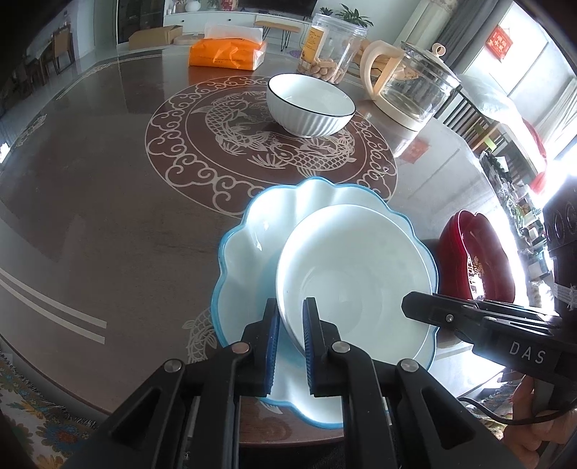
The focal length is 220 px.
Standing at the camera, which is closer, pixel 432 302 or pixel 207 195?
pixel 432 302

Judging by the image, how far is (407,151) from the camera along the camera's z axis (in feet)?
1.097

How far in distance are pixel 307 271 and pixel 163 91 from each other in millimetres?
365

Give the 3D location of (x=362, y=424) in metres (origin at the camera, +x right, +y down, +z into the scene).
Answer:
(0.019, 0.047, 0.043)

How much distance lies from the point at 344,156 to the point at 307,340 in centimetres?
24.9

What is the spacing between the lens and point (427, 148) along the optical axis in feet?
1.232

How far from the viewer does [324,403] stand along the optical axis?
0.362ft

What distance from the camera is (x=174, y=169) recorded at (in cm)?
19.6

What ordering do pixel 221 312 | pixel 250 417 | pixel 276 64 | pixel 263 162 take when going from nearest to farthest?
pixel 221 312
pixel 250 417
pixel 263 162
pixel 276 64

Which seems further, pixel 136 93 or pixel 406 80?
pixel 406 80

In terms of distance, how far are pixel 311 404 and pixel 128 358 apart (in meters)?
0.138

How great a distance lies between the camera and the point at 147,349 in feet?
0.424

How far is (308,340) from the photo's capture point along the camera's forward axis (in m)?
0.088

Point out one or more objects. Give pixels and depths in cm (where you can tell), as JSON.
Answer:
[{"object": "orange tissue pack", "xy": [227, 51]}, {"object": "glass kettle", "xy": [411, 83]}, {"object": "plain white bowl", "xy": [353, 274], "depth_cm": 16.4}]

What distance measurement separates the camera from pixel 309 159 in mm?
248

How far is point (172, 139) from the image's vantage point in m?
0.212

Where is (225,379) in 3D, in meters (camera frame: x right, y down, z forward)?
(-0.022, 0.043, 0.061)

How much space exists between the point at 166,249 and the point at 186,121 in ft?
0.593
